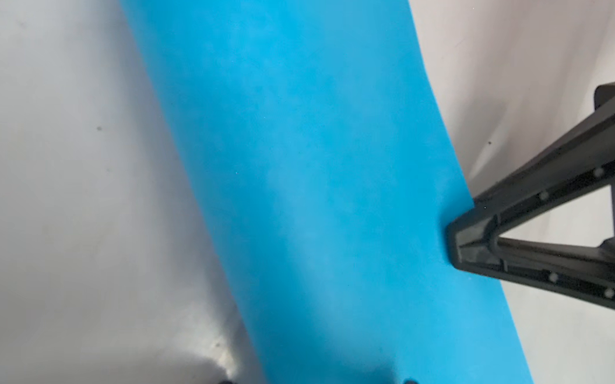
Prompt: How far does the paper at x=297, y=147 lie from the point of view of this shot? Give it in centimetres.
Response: 8.9 centimetres

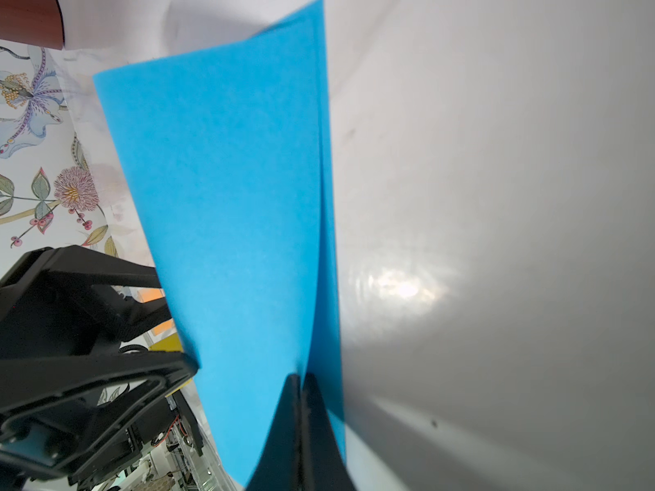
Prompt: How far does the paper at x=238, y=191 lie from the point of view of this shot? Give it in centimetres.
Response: 7.4 centimetres

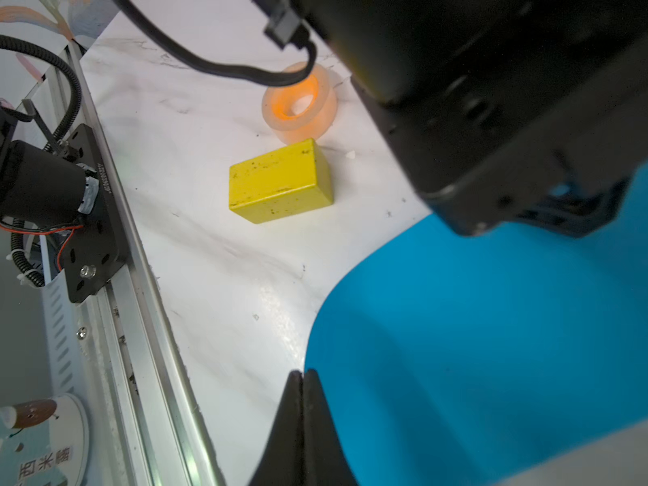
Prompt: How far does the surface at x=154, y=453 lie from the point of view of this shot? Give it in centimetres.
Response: 17.5 centimetres

